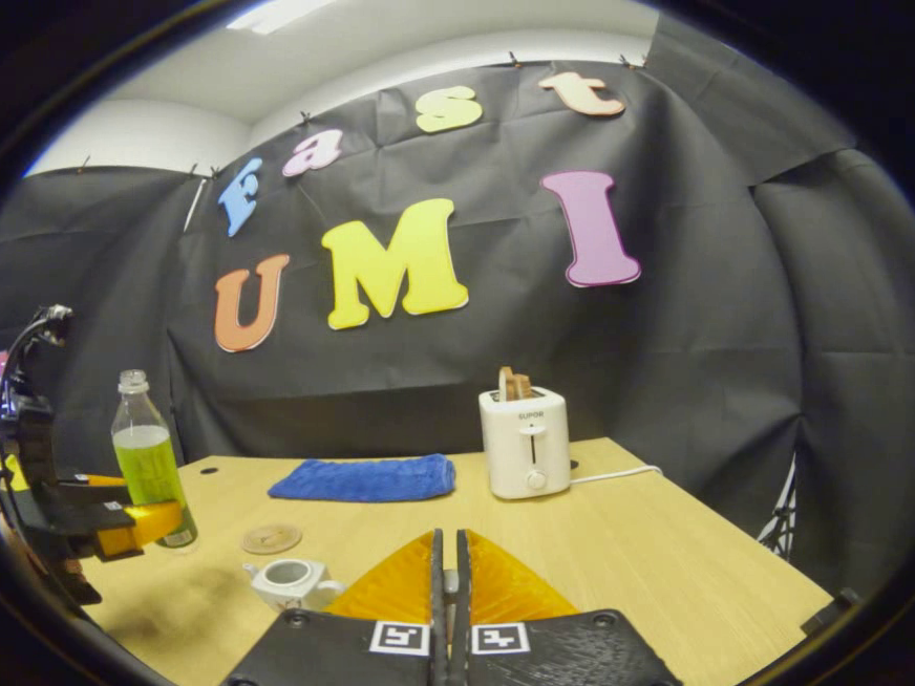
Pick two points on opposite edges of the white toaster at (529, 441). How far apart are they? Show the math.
Physical span ≈ 12.5 cm
Opposite edges: (483, 447), (568, 437)
Span in pixels = sqrt((568 - 483)^2 + (447 - 437)^2) = 86 px
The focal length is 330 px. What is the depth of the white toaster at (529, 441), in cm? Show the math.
Depth = focal length * physical span / span in pixels = 330 * 12.5 / 86 = 48.0 cm
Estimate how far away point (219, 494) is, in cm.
53.0
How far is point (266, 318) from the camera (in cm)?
81.6
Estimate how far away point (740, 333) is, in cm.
49.4
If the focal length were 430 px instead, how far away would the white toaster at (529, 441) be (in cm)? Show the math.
Depth = focal length * physical span / span in pixels = 430 * 12.5 / 86 = 62.5 cm
